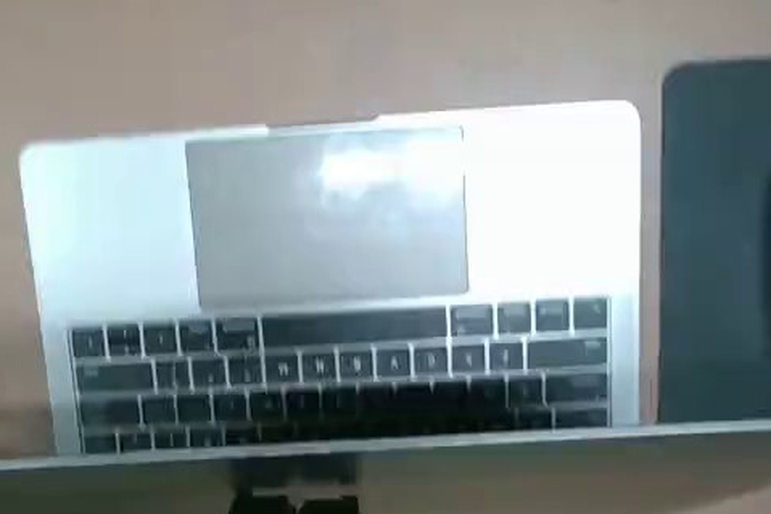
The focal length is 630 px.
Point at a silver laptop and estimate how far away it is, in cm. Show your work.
Location: (428, 273)
Endpoints: (39, 304), (640, 265)
Apparent size = sqrt((640 - 39)^2 + (304 - 265)^2) = 602 px
Actual size ≈ 30.8 cm
Distance = focal length * actual size / apparent size = 630 * 30.8 / 602 = 32.2 cm
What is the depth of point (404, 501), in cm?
33.4
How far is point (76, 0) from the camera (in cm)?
30.5
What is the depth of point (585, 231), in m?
0.309
